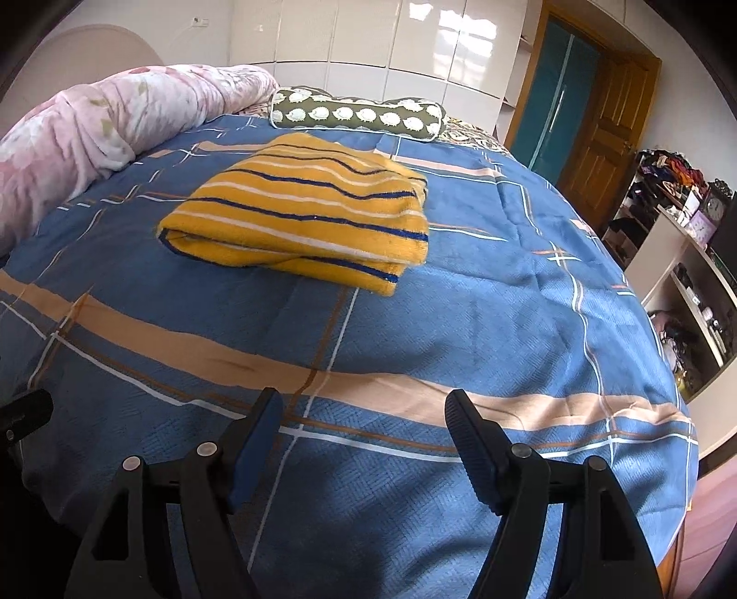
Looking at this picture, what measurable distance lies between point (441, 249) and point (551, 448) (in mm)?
192

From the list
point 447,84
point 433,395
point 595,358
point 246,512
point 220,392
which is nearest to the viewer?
point 246,512

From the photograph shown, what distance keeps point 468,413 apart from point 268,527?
10.0 cm

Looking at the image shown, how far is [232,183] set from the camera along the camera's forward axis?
194mm

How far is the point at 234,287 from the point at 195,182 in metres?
0.248

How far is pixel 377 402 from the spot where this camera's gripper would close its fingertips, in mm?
18

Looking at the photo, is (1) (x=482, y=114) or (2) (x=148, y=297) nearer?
(2) (x=148, y=297)

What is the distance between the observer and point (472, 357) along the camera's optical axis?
17.5 cm

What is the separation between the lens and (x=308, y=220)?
184 millimetres

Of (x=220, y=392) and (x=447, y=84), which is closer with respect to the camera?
(x=220, y=392)

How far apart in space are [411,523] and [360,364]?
0.302 ft

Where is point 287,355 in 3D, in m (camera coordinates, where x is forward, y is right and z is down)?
(0.157, -0.044, 0.022)

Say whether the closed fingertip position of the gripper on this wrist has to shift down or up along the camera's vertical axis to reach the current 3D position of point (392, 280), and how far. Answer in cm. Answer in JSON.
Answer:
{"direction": "up", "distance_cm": 6.2}

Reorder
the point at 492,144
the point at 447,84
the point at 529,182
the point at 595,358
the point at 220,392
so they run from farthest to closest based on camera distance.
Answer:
1. the point at 447,84
2. the point at 492,144
3. the point at 529,182
4. the point at 595,358
5. the point at 220,392

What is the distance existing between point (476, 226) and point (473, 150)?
1.442 ft

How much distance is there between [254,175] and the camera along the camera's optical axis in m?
0.202

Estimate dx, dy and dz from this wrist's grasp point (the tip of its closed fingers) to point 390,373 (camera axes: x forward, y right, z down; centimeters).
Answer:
(2.9, 1.4, -0.4)

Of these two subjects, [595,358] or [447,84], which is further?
[447,84]

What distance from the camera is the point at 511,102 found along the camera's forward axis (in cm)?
168.2

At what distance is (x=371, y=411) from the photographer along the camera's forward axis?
141 mm

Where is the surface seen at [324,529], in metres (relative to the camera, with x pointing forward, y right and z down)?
(0.100, -0.018, 0.095)

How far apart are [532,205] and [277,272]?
0.386 meters

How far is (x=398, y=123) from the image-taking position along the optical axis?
50.7 centimetres

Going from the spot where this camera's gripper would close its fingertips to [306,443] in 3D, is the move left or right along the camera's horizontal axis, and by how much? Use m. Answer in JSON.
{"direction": "left", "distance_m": 0.029}

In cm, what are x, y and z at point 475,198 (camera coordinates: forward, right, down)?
(35.4, 15.8, -16.8)

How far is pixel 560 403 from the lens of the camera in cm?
15.6

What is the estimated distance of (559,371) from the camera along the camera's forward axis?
17.1 centimetres
